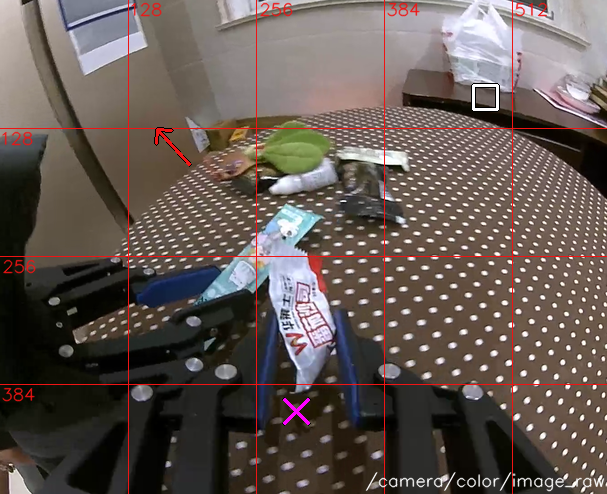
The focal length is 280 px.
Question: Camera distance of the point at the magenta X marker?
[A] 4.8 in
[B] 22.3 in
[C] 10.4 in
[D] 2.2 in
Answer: A

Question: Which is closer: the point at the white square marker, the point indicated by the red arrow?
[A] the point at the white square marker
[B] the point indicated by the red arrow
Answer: A

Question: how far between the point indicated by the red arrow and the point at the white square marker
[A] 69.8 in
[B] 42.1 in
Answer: B

